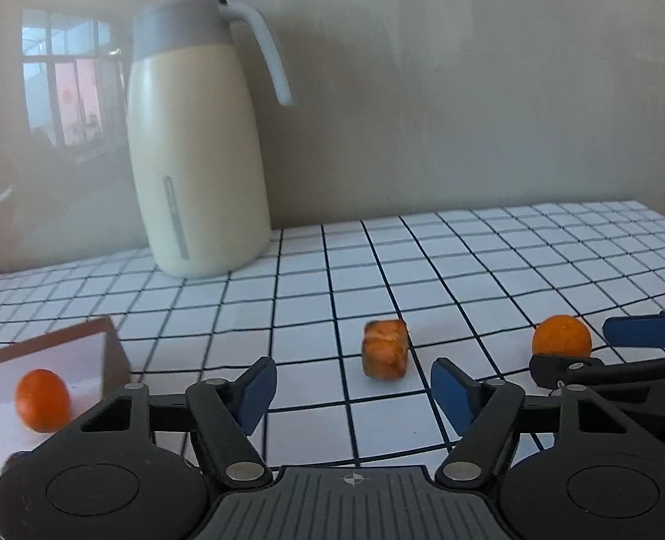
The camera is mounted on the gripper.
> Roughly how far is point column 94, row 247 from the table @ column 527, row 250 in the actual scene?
542 millimetres
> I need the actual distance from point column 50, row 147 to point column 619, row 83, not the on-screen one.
825 millimetres
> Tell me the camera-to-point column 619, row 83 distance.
382 millimetres
